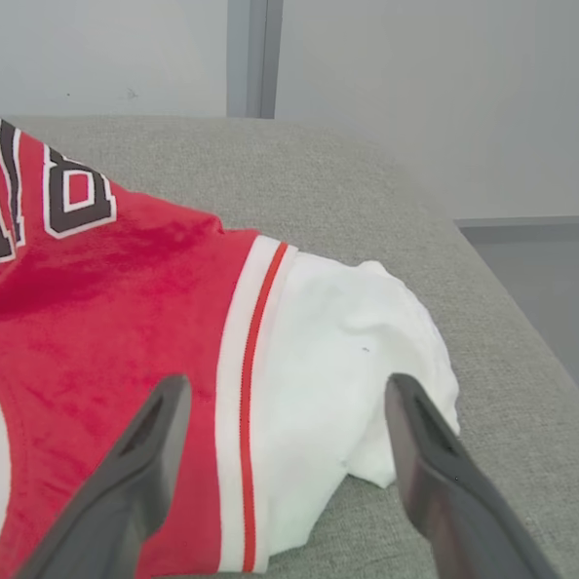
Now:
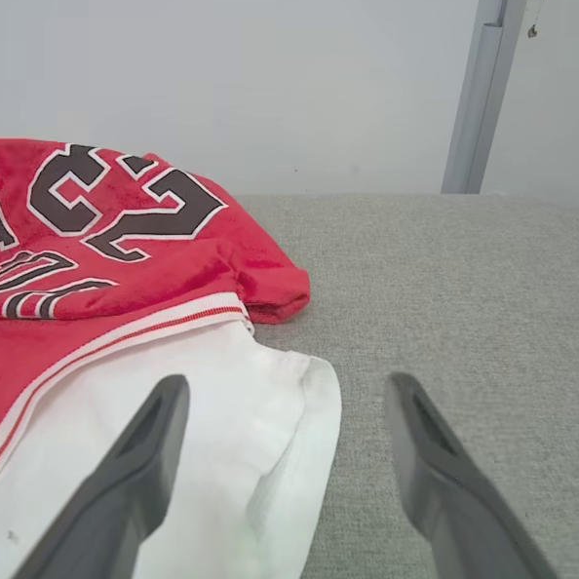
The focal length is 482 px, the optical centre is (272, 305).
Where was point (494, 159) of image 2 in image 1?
[282, 81]
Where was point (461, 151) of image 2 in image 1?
[247, 72]
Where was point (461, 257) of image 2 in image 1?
[196, 163]
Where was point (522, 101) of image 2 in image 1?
[301, 23]
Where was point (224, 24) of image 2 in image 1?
out of view
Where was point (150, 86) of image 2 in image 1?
out of view
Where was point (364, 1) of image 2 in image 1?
out of view
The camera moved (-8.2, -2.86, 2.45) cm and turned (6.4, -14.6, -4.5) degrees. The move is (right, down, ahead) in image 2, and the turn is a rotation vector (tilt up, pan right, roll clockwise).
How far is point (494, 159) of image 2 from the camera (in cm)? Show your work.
In image 1: (282, 81)
Lens distortion: small
Without the rotation = (282, 81) rotated by (-6.4, 14.6, 4.5) degrees = (421, 142)
Disparity in x = 421 - 494 = -73 px
Pixels from centre = 421 - 272 = 149 px
Depth = (focal length * move right - pixels from centre * move ahead) / disparity = (482 * (-8.2) - 149 * 2.45) / (-73) = (-3952.4 - 365.05) / (-73) = -4317.45 / (-73) = 59.1 cm
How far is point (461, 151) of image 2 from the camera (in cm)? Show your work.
In image 1: (247, 72)
Lens distortion: small
Without the rotation = (247, 72) rotated by (-6.4, 14.6, 4.5) degrees = (386, 134)
Disparity in x = 386 - 461 = -75 px
Pixels from centre = 386 - 272 = 114 px
Depth = (focal length * move right - pixels from centre * move ahead) / disparity = (482 * (-8.2) - 114 * 2.45) / (-75) = (-3952.4 - 279.3) / (-75) = -4231.7 / (-75) = 56.4 cm
